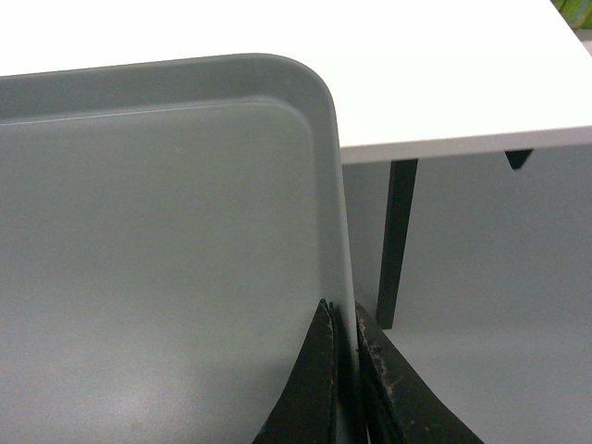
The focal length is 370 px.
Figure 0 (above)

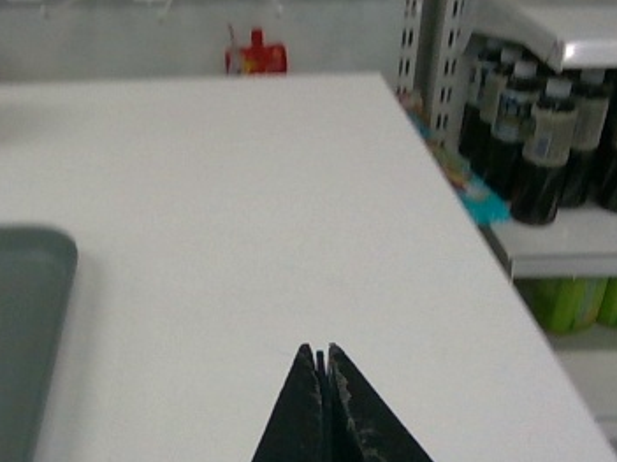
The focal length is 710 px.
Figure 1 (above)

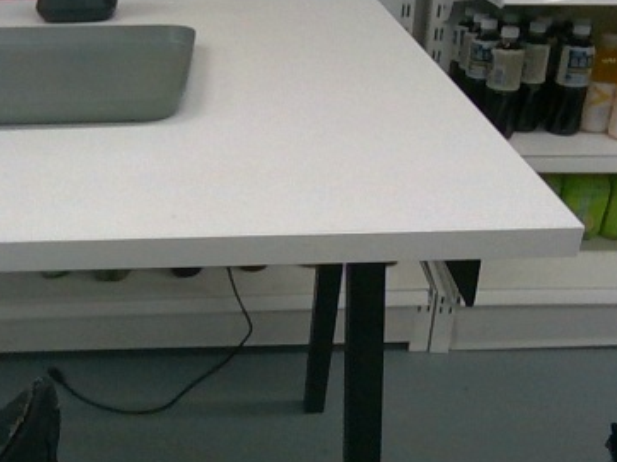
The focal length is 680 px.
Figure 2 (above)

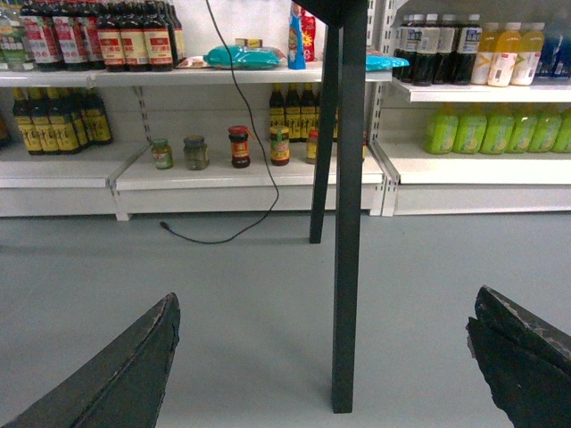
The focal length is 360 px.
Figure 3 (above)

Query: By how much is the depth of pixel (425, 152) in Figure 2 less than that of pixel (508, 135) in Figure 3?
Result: 83.8 cm
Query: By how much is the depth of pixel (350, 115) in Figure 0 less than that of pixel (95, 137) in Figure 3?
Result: 116.3 cm
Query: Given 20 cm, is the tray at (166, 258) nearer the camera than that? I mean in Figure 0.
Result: yes
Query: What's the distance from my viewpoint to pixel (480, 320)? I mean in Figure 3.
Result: around 9.7 cm
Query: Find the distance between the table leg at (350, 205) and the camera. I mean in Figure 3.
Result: around 58.0 cm
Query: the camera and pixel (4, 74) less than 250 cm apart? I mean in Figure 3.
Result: yes
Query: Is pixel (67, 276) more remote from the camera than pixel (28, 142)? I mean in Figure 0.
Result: no
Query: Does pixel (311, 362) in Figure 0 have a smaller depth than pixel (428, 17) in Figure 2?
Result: yes
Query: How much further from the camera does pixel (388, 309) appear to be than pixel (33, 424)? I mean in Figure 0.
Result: around 76.2 cm
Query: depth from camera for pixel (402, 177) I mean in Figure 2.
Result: around 46.6 cm
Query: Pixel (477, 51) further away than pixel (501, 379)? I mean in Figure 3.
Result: yes
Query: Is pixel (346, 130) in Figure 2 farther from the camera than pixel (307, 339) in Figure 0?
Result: yes
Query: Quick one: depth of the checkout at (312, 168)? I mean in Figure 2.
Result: around 47.7 cm
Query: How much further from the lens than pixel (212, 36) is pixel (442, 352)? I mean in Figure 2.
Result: around 66.4 cm
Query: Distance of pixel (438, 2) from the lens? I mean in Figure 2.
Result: around 149.8 cm
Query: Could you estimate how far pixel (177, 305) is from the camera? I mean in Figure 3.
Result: around 9.7 cm
